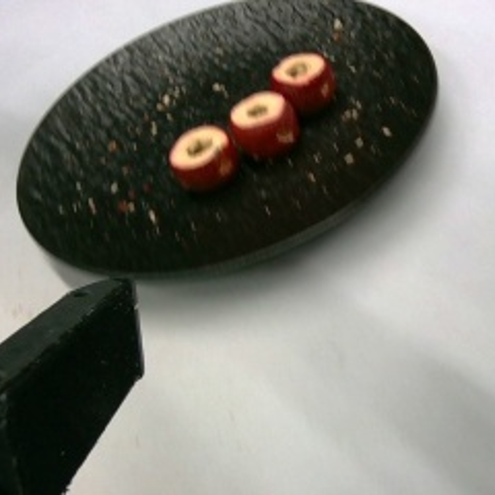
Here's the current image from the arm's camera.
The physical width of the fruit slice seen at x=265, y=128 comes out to 3 centimeters.
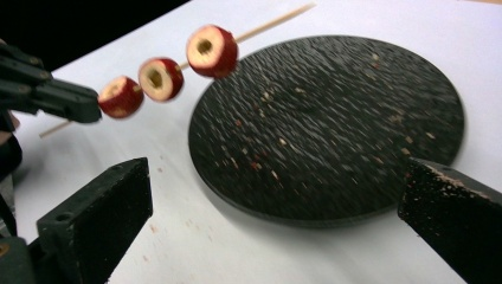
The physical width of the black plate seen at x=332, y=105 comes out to 20 centimeters.
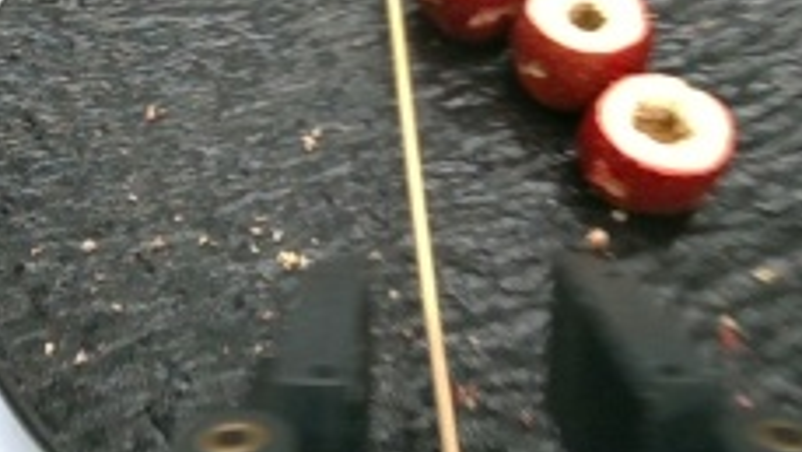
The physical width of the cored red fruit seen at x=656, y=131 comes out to 3 centimeters.
